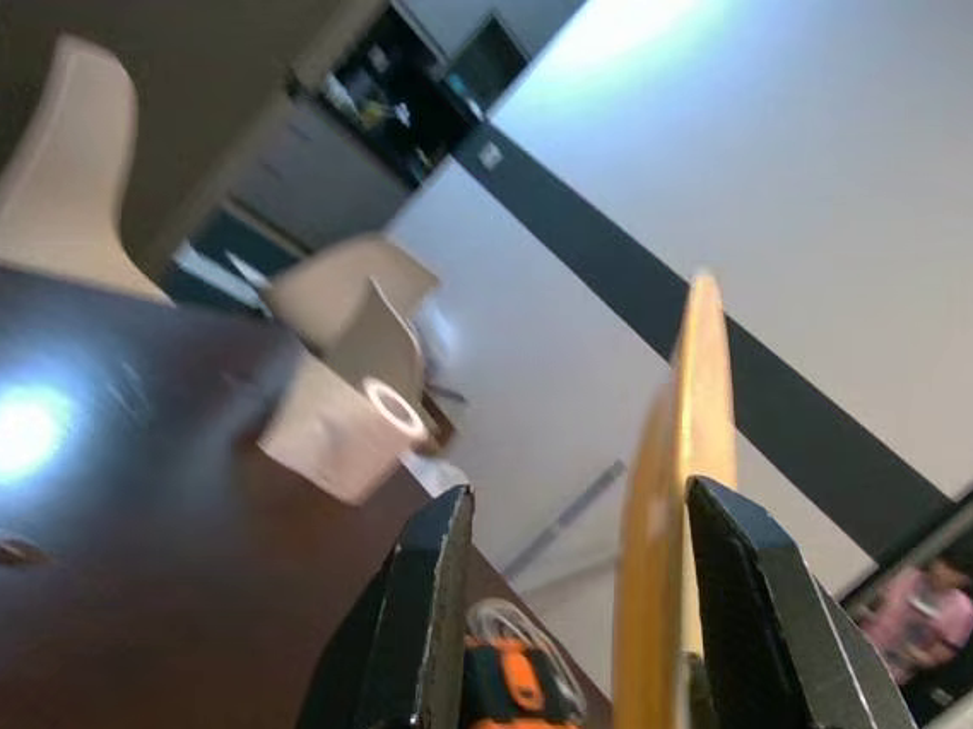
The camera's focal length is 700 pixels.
> Determine whether the paper roll at pixel [339, 435] is narrower than 77mm.
No.
